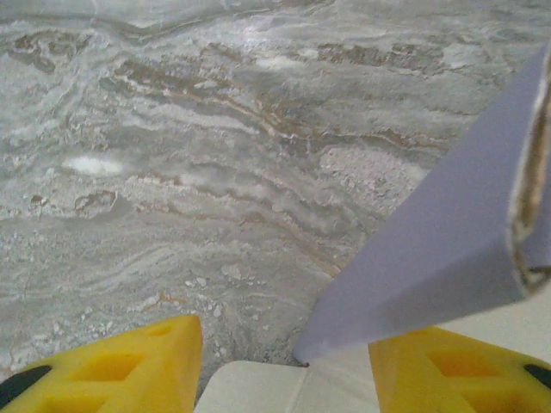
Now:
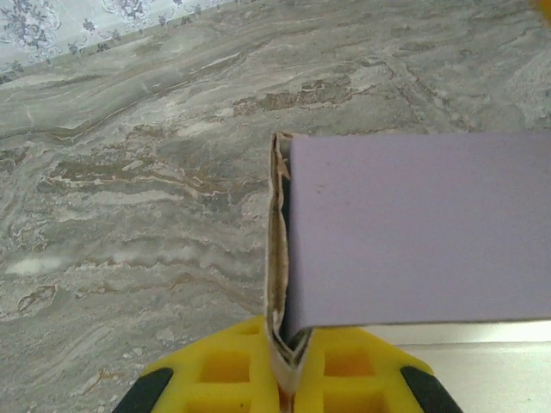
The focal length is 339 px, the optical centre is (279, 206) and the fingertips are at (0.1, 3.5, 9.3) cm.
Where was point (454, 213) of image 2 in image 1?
out of view
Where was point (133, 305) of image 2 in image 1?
[199, 233]
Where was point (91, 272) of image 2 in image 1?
[155, 187]
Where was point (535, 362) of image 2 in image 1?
out of view
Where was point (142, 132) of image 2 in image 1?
[218, 52]
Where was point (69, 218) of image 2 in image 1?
[133, 123]
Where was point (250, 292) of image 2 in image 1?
[323, 249]
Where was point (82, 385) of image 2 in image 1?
[140, 302]
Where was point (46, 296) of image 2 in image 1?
[104, 201]
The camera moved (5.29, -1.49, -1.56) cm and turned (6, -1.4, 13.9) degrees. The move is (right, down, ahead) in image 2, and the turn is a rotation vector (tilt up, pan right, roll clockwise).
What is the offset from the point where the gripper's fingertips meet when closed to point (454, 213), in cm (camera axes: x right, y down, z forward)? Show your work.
Same point in image 1: out of view, so can't triangulate
Depth by eye ≈ 5.9 cm
Right of the camera = (x - centre x) · depth / focal length = (454 - 279) · 5.9 / 339 = 3.0 cm
Down from the camera = (y - centre y) · depth / focal length = (213 - 206) · 5.9 / 339 = 0.1 cm
Offset = (right, down, depth) - fingertips = (3.0, 0.1, 5.9) - (0.1, 3.5, 9.3) = (2.9, -3.4, -3.4) cm
Between the fingers? no
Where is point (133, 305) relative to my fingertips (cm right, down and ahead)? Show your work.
Same point in image 1: (199, 233)
Lens distortion: small
Without the rotation = (199, 233) rotated by (-6, 1.4, -13.9) degrees = (220, 286)
Parallax in x = 220 - 133 = 87 px
Pixels from centre = 220 - 279 = -59 px
Depth = (focal length · move right - pixels from centre · move ahead) / parallax = (339 · 5.29 - (-59) · (-1.56)) / 87 = (1793.31 - 92.04) / 87 = 1701.27 / 87 = 19.6 cm
Right of the camera = (x - centre x) · depth / focal length = (133 - 279) · 19.6 / 339 = -8.4 cm
Down from the camera = (y - centre y) · depth / focal length = (305 - 206) · 19.6 / 339 = 5.7 cm
Offset = (right, down, depth) - fingertips = (-8.4, 5.7, 19.6) - (0.1, 3.5, 9.3) = (-8.5, 2.2, 10.3) cm
Between the fingers? no
